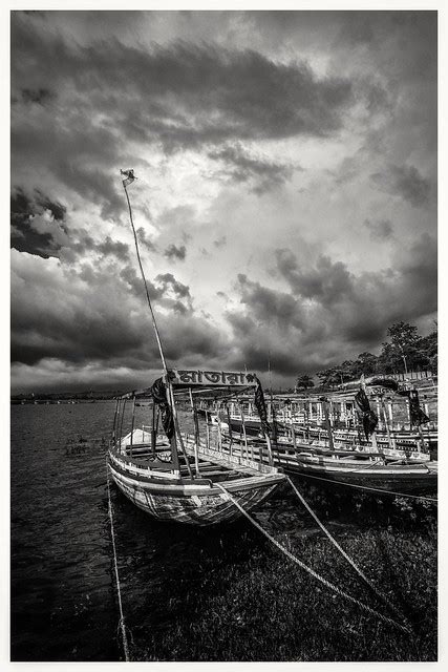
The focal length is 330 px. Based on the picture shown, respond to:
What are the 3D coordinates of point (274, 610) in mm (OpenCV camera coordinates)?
(983, 5357, 6445)

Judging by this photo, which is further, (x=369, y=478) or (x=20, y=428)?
(x=20, y=428)

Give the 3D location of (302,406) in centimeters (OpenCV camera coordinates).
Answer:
(1347, 1212, 5650)

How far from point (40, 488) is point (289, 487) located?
51.4ft

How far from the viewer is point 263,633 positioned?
5836 millimetres

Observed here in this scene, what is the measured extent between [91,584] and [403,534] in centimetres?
943

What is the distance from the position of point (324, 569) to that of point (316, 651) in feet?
8.92

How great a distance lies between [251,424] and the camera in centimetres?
3997

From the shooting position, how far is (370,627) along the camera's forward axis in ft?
18.7

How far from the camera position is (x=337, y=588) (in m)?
6.58

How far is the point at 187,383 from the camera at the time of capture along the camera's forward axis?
34.5ft

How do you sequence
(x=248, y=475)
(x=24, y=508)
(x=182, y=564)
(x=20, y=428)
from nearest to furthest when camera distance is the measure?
(x=182, y=564)
(x=248, y=475)
(x=24, y=508)
(x=20, y=428)

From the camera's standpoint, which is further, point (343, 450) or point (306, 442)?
point (306, 442)

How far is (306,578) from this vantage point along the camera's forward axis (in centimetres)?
755

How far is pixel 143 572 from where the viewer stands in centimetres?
987

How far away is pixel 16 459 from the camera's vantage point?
3139 cm

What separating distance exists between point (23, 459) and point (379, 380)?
105 feet

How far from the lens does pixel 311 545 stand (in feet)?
31.2

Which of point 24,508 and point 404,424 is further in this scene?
point 404,424

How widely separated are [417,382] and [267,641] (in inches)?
995

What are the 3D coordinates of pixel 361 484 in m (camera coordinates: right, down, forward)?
(5.59, 6.03, 13.41)

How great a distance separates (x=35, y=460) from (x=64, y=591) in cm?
2571

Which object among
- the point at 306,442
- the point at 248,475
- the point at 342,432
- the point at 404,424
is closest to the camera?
the point at 248,475
